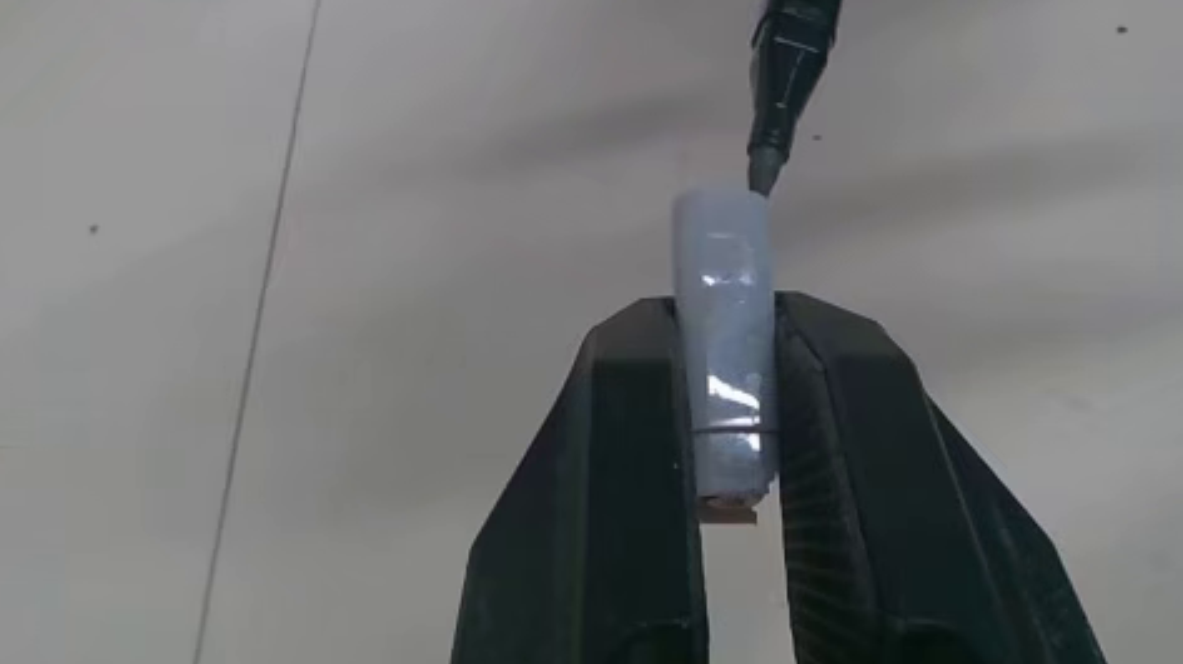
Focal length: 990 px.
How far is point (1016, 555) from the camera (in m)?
0.065
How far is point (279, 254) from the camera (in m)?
0.286
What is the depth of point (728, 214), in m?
0.098
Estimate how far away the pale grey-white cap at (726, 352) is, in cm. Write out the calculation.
True span ≈ 3.1 cm
Edge pixels: (717, 189), (736, 509)
Span in the image = √((736 − 717)² + (509 − 189)²) = 321 px
Depth = focal length × true span / span in the image = 990 × 3.1 / 321 = 9.6 cm
